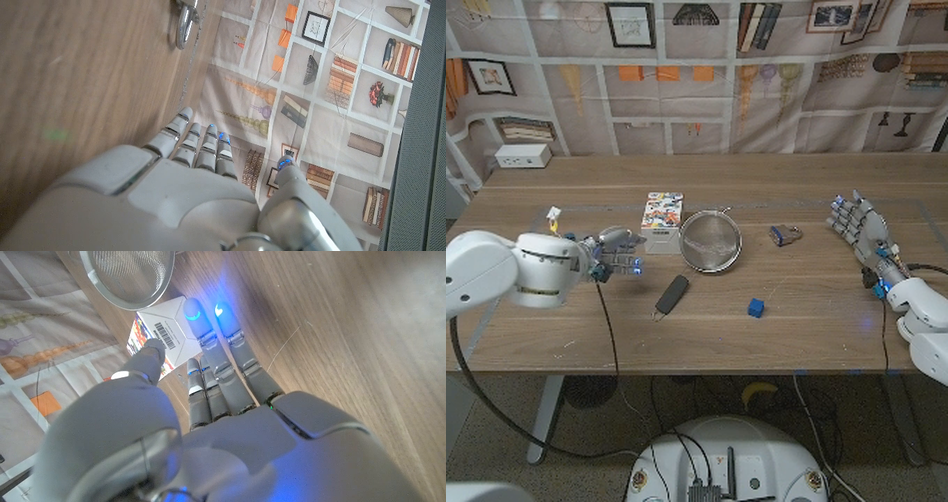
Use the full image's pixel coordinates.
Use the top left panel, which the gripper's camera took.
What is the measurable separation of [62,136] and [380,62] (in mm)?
933

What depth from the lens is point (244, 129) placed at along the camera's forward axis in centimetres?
56.6

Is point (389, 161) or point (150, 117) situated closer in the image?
point (150, 117)

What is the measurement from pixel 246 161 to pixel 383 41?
2.361 ft

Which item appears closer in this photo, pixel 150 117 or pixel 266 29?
pixel 150 117

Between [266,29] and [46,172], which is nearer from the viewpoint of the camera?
[46,172]

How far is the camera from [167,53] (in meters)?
0.179

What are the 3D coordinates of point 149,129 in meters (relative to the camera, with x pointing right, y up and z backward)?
(-0.089, 0.002, -0.180)

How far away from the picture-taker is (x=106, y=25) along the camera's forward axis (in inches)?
3.41

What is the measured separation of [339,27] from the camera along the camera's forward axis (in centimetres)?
61.7

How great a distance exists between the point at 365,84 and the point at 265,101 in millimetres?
414

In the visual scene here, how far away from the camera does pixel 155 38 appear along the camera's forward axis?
0.470 ft

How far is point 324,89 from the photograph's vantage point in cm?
60.5

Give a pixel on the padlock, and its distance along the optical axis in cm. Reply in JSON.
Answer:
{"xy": [186, 17], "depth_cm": 16.2}

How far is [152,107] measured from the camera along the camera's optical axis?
17.6 centimetres

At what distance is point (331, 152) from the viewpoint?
60.5cm

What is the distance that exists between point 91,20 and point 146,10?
0.179 feet

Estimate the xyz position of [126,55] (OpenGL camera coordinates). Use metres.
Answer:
(-0.069, 0.049, -0.109)
